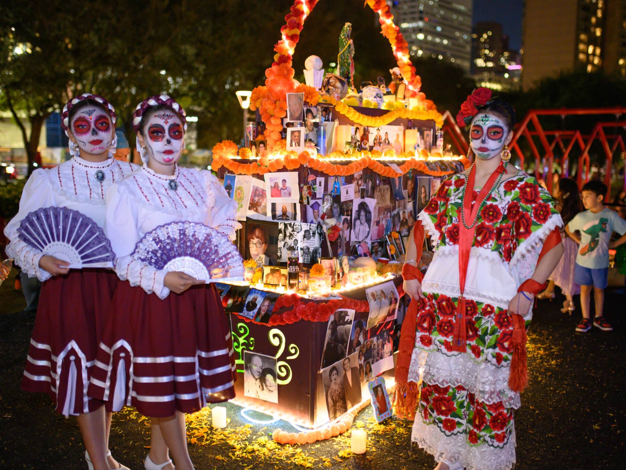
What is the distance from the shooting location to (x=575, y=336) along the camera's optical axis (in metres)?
6.35

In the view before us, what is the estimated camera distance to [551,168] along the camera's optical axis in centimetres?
1269

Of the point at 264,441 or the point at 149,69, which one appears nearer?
the point at 264,441

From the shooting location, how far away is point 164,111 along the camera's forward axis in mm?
2875

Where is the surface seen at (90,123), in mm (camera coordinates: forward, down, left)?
(3023, -596, 1195)

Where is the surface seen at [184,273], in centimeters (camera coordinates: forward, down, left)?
(267, 18, 61)

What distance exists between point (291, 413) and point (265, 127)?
7.35 feet

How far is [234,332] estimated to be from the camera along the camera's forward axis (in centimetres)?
421

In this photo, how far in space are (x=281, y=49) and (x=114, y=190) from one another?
2234 mm

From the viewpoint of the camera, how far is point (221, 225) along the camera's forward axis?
3124mm

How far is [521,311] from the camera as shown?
295 centimetres

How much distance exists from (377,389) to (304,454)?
2.39 ft

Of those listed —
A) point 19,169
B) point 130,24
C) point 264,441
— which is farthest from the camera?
point 19,169

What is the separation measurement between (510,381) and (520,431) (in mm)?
1314

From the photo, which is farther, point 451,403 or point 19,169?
point 19,169

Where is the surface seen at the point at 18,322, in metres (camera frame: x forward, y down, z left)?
(6.60, 1.03, 3.44)

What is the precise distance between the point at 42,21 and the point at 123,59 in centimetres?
185

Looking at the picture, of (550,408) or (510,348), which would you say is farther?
(550,408)

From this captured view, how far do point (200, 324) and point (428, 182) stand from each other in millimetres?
3462

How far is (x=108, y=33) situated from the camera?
12926 mm

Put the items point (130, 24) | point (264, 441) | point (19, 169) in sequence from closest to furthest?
1. point (264, 441)
2. point (130, 24)
3. point (19, 169)

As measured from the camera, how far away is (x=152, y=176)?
287 centimetres

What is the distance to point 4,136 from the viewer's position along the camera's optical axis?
125 ft
